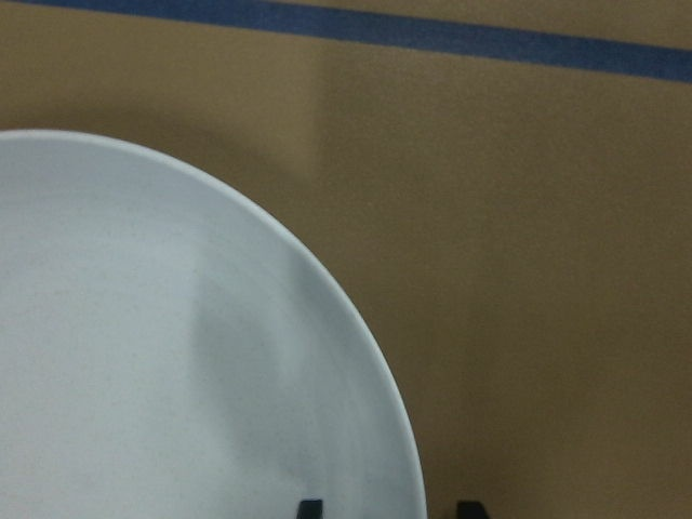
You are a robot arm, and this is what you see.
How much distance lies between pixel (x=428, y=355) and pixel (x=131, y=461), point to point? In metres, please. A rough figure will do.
approximately 0.11m

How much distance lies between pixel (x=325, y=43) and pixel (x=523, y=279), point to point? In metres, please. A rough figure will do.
approximately 0.10m

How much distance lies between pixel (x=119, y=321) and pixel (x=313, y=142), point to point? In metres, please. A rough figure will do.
approximately 0.09m

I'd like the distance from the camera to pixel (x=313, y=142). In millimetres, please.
approximately 166mm

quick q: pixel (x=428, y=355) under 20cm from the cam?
yes

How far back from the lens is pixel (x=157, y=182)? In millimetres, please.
approximately 150mm

